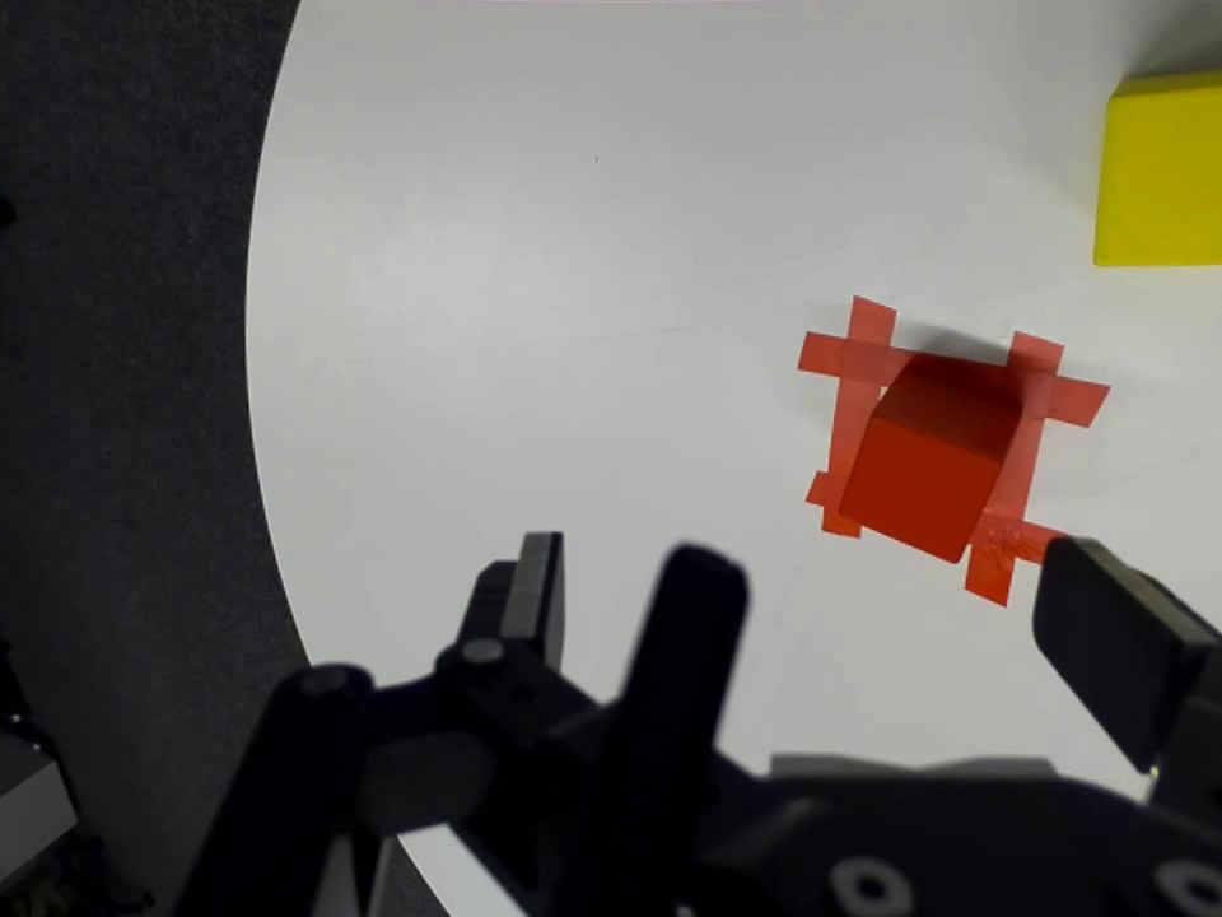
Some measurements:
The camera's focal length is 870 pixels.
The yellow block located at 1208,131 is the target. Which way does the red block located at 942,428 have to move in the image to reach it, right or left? right
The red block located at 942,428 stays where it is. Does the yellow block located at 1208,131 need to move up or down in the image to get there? down
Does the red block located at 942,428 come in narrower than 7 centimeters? yes
